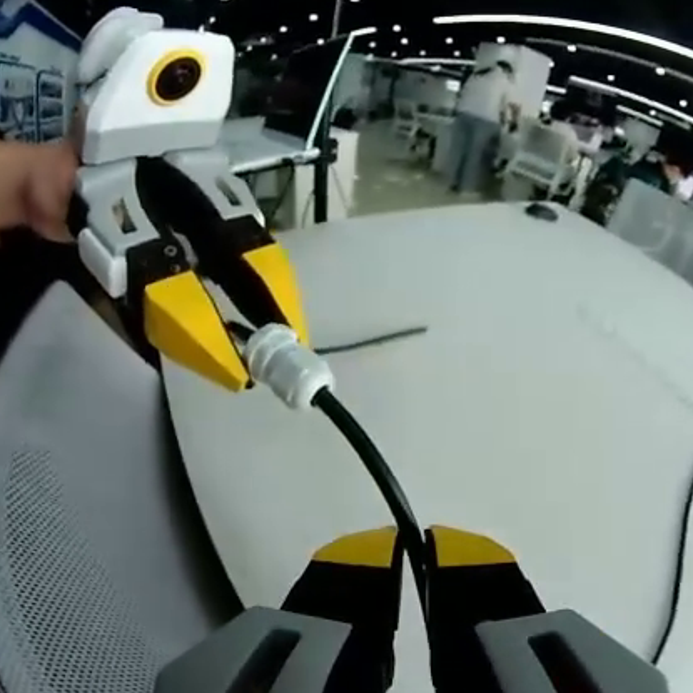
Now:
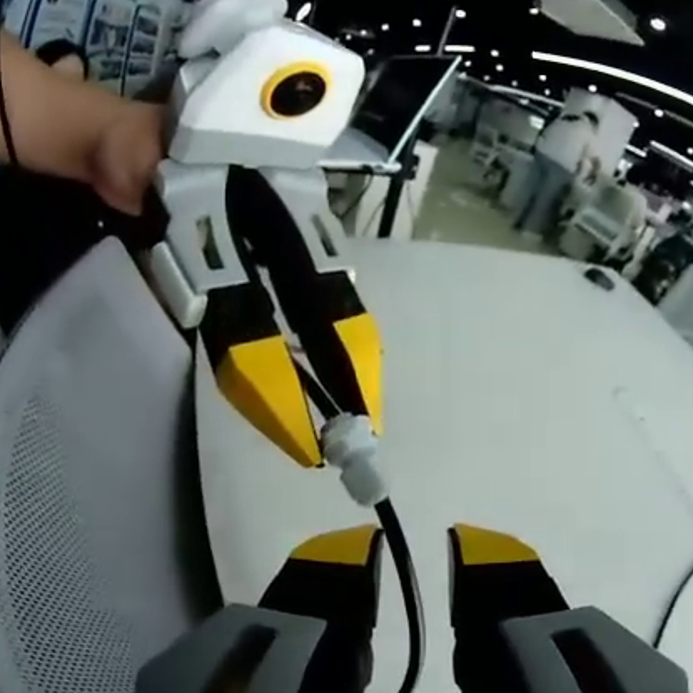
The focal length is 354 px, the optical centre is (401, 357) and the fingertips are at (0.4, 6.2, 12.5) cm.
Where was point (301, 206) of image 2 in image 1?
[205, 175]
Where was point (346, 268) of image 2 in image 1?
[253, 212]
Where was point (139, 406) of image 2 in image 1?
[118, 430]
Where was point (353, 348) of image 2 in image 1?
[264, 271]
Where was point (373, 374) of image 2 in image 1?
[289, 292]
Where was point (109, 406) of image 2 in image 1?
[90, 435]
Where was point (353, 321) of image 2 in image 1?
[262, 250]
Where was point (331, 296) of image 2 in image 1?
[238, 234]
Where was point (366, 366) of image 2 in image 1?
[280, 285]
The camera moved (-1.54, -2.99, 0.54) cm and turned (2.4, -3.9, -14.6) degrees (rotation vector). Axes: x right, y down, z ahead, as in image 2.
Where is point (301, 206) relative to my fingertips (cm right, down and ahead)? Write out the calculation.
In image 1: (205, 175)
Lens distortion: too large to triangulate
Estimated depth ≈ 14.3 cm
Right of the camera ≈ -4.4 cm
Down from the camera ≈ -6.7 cm
From the fingertips = (right, down, depth) - fingertips = (-4.4, -6.7, 14.3) - (0.4, 6.2, 12.5) = (-4.8, -12.9, 1.8) cm
Between the fingers? no
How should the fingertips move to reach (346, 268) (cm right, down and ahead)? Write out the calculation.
In image 1: (253, 212)
Lens distortion: too large to triangulate
Estimated depth ≈ 14.5 cm
Right of the camera ≈ -2.3 cm
Down from the camera ≈ -3.8 cm
From the fingertips = (right, down, depth) - fingertips = (-2.3, -3.8, 14.5) - (0.4, 6.2, 12.5) = (-2.7, -10.0, 2.0) cm
Between the fingers? no
